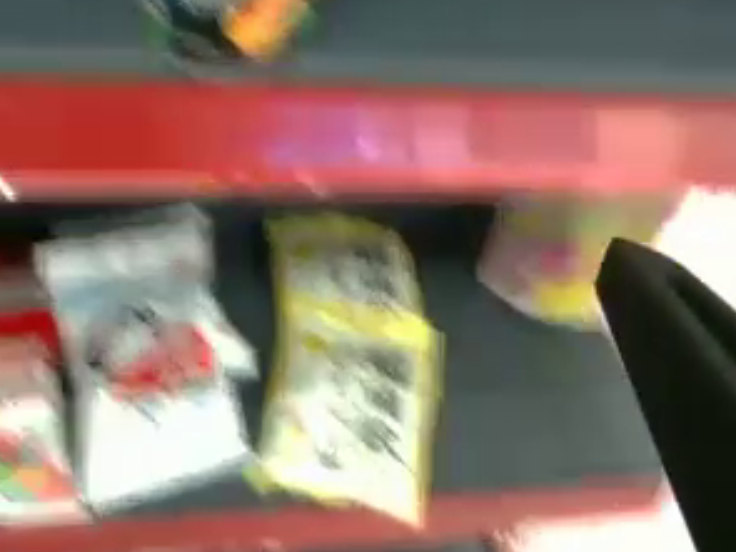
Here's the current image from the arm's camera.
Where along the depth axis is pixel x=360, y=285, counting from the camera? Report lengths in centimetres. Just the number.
76.8
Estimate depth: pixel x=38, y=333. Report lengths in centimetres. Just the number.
62.0
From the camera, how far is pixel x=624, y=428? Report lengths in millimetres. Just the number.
779
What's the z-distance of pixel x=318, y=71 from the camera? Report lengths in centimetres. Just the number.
30.9
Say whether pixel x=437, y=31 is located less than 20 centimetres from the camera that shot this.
No.
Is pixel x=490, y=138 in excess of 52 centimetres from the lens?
No.
